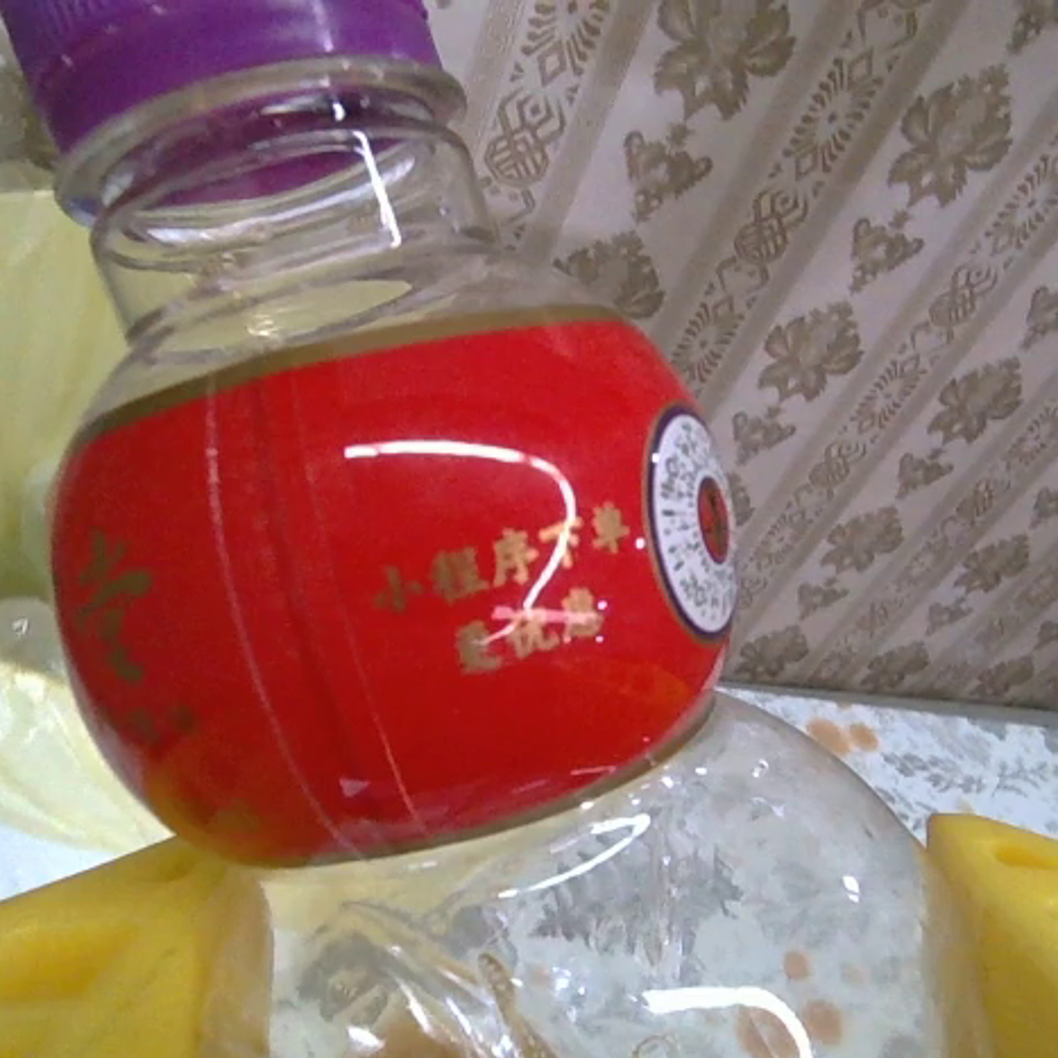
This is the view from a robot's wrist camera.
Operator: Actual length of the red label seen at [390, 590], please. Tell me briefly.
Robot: Roughly 5.7 centimeters at its longest.
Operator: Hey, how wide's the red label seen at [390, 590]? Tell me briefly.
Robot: Something like 4.0 centimeters.
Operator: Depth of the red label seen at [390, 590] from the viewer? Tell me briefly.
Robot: It's 6.5 centimeters away.
